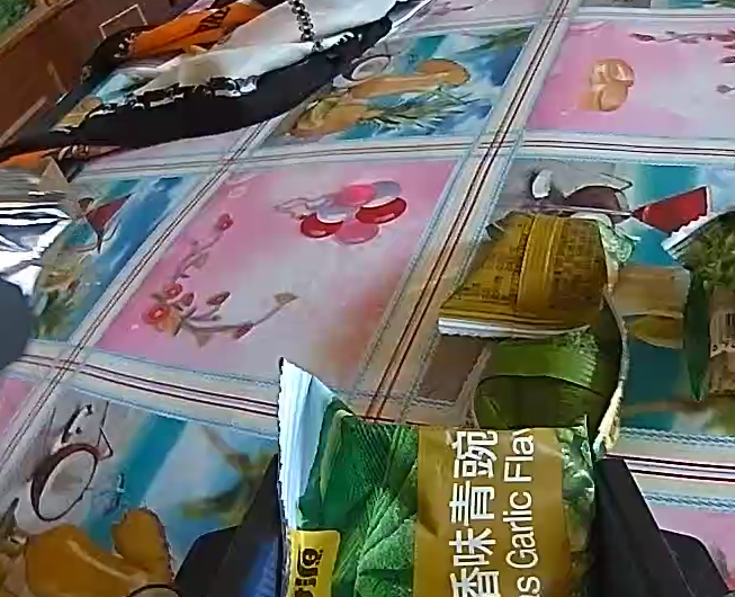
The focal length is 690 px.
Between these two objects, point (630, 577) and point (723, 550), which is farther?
point (723, 550)

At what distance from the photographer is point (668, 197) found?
237 mm

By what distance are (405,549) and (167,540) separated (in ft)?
0.411

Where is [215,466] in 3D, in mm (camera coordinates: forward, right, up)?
(215, -50, -54)

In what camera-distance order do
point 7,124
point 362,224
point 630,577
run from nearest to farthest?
1. point 630,577
2. point 362,224
3. point 7,124

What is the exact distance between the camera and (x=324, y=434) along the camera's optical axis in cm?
11.1

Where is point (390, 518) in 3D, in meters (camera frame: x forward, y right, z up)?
(0.104, 0.003, -0.034)

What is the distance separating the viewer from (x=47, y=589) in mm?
198

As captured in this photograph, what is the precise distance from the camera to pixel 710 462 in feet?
0.527

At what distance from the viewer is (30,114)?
1.267m

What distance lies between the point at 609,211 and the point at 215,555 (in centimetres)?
20.0

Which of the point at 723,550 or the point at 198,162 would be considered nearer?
the point at 723,550

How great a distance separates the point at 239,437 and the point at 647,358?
0.131 meters

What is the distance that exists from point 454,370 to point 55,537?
14.9cm

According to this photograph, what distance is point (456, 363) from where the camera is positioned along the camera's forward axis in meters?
0.212

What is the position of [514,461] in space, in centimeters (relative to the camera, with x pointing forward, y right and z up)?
(10.6, 2.3, -2.6)

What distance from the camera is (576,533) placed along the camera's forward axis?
0.098 m

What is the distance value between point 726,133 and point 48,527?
0.304 m

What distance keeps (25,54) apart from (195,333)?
1.264m

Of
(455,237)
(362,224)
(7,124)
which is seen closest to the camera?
(455,237)

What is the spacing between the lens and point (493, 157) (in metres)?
0.287

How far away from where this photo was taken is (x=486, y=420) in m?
0.172

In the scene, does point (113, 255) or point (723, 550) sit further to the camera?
point (113, 255)
